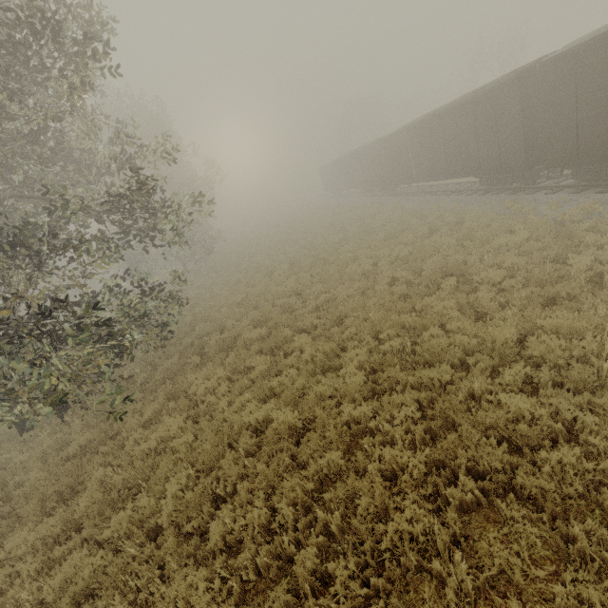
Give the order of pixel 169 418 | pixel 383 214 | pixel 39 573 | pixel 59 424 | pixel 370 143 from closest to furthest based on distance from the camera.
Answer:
pixel 39 573
pixel 169 418
pixel 59 424
pixel 383 214
pixel 370 143

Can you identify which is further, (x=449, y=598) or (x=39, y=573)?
(x=39, y=573)

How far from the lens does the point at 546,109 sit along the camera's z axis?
36.5 ft

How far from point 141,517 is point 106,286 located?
683 centimetres

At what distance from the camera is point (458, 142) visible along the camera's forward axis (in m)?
16.0

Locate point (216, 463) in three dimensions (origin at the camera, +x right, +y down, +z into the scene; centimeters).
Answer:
(-184, 333, 636)

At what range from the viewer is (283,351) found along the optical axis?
980cm

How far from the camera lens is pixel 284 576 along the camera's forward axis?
14.2 ft

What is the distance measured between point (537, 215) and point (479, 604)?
42.7 feet

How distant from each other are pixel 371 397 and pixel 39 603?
22.4ft

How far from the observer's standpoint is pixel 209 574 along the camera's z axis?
14.7ft

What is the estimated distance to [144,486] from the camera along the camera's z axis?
6352 millimetres

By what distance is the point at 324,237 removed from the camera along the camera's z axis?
2242 centimetres

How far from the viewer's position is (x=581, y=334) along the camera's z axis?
5699mm

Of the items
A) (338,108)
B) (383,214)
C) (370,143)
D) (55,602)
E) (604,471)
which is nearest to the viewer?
(604,471)

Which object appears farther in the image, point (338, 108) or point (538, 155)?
point (338, 108)

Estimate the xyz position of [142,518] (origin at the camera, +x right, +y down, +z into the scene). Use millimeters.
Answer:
(-3062, 4049, 5746)

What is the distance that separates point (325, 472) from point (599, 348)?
5.36m

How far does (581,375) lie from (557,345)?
0.66 metres

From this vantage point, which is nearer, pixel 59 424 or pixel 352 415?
pixel 352 415

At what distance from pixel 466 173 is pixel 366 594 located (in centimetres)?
1833

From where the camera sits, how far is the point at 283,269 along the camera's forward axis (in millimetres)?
18516

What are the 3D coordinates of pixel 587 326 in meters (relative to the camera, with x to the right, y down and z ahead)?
(5.39, 0.42, 5.78)
